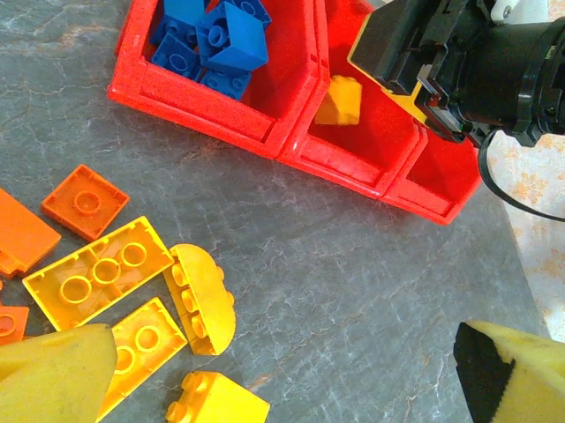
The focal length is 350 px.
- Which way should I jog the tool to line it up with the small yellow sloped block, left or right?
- Left.
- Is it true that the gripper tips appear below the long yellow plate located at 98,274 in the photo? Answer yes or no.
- Yes.
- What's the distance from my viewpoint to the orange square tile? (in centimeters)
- 19.1 centimeters.
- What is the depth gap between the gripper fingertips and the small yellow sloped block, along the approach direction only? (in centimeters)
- 4.7 centimeters.
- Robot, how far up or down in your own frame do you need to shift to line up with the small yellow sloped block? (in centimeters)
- Down by 9.3 centimeters.
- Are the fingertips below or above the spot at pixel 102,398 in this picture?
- Above.
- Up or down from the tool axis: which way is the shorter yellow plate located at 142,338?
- Down.
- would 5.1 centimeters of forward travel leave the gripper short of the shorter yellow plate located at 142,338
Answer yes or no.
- Yes.
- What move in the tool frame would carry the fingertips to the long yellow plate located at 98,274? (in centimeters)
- Left by 9.3 centimeters, down by 3.2 centimeters, forward by 7.3 centimeters.
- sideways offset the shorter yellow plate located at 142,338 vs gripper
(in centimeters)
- Left by 7.5 centimeters.
